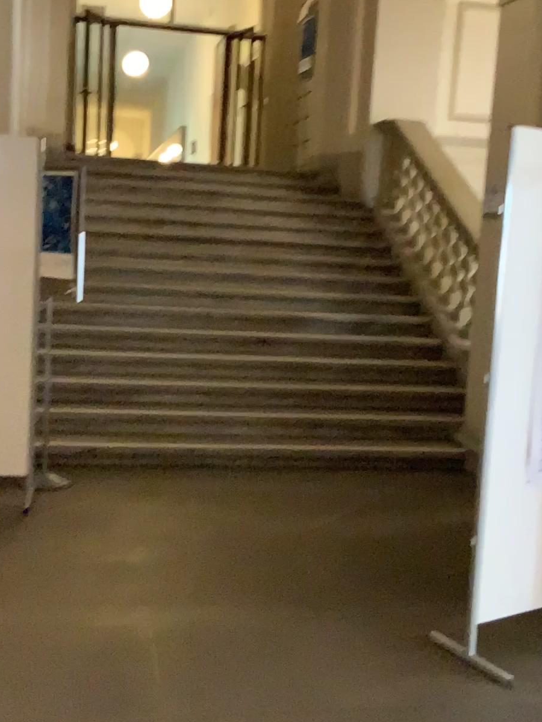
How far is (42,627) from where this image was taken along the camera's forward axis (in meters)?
3.61

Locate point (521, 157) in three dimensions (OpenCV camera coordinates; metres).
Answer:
(0.92, -0.74, 3.54)

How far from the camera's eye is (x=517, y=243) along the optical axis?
3.47m

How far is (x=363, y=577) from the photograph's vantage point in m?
4.33

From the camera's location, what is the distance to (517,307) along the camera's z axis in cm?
347

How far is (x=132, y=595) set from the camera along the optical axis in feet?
13.0

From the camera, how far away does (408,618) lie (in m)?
3.90

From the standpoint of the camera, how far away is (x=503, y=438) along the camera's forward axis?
351 cm

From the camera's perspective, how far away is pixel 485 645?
12.0 ft

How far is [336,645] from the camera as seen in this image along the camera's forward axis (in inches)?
142
